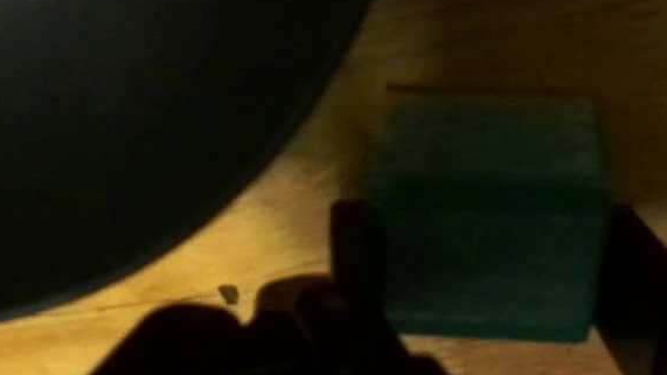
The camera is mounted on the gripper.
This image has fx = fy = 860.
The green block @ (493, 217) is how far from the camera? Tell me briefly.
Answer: Looking through the camera, the green block @ (493, 217) is about 141 millimetres away.
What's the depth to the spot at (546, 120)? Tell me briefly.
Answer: Seen from the camera, the spot at (546, 120) lies at a depth of 154 millimetres.
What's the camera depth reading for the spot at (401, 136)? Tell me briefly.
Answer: From the lens, the spot at (401, 136) is about 154 millimetres away.
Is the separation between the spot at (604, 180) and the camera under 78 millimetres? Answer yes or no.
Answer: no
